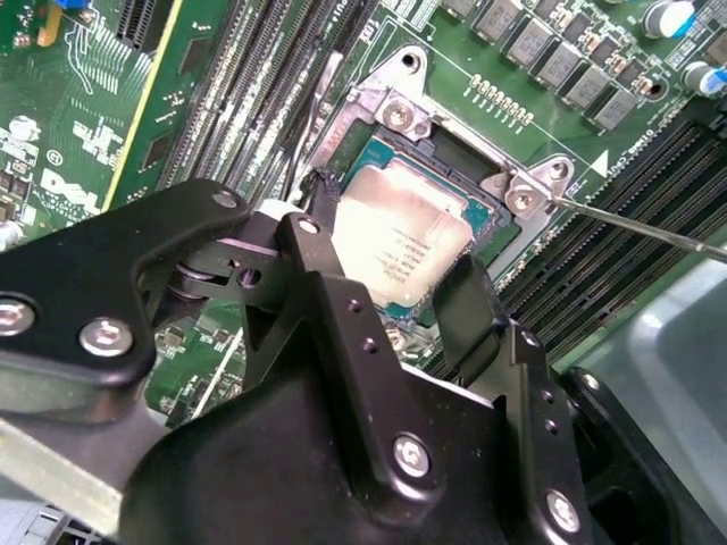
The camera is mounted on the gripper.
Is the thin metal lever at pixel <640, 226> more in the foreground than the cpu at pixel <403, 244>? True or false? true
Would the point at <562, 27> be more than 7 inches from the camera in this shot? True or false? false
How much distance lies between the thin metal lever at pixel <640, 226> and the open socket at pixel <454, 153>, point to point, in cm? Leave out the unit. 5.7
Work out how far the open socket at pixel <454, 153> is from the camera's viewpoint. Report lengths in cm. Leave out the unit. 14.0
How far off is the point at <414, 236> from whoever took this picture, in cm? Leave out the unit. 14.6
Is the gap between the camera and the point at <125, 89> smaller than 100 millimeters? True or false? false
